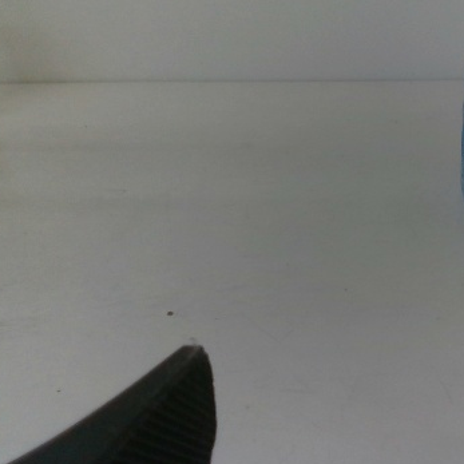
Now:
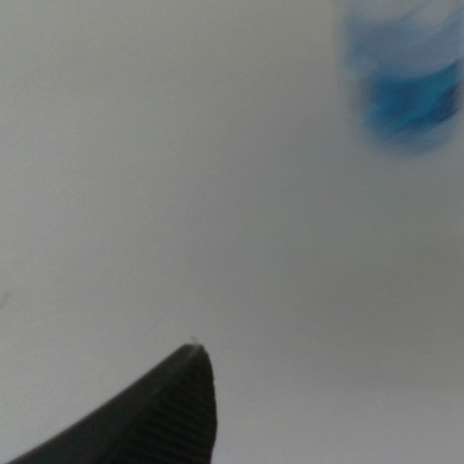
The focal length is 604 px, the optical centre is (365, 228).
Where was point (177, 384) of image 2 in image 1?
on the gripper
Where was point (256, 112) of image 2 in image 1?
[383, 186]
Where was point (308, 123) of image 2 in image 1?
[427, 195]
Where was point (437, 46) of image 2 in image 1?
out of view
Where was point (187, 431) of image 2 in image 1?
on the gripper
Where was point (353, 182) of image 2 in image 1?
out of view
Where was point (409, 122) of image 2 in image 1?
out of view
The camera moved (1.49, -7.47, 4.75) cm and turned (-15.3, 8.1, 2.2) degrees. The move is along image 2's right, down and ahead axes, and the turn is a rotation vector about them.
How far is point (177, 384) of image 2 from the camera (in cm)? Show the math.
Same point in image 1: it moves with the camera, so can't triangulate
Depth by eye ≈ 9.9 cm
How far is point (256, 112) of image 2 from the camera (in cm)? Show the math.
Same point in image 1: (383, 186)
Lens distortion: small
With the camera's turn undone = (383, 186) rotated by (15.3, -8.1, -2.2) degrees = (290, 17)
Disparity in y = 17 - 112 = -95 px
Pixels from centre = 17 - 228 = -211 px
Depth = (focal length * move down - pixels from centre * move ahead) / disparity = (604 * (-7.47) - (-211) * 4.75) / (-95) = (-4511.88 - (-1002.25)) / (-95) = -3509.63 / (-95) = 36.9 cm
